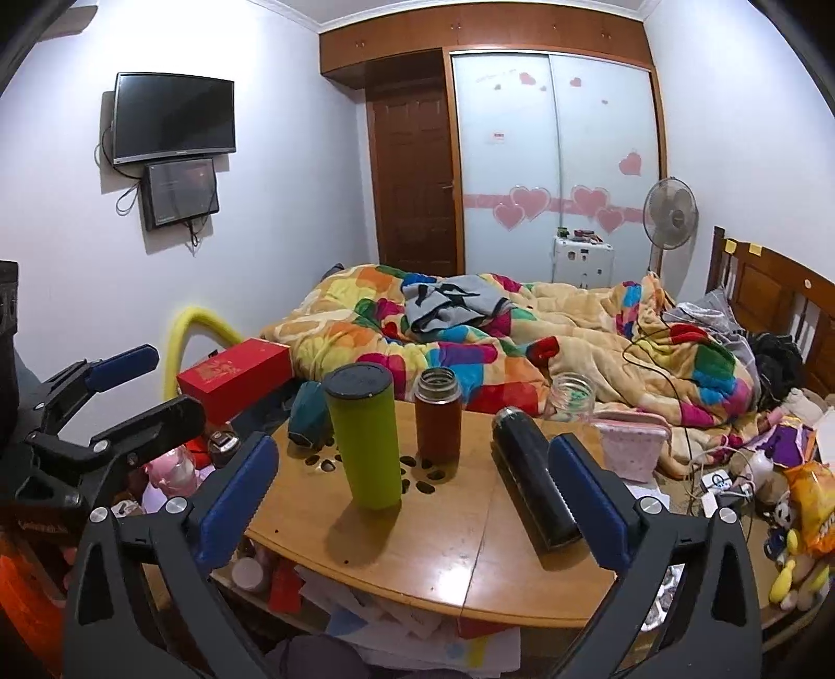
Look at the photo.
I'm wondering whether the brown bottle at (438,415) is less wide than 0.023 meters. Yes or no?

no

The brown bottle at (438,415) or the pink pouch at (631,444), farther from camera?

pink pouch

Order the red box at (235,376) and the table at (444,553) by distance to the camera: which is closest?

table

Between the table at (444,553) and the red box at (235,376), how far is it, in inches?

22.5

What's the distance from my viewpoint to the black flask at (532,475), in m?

0.330

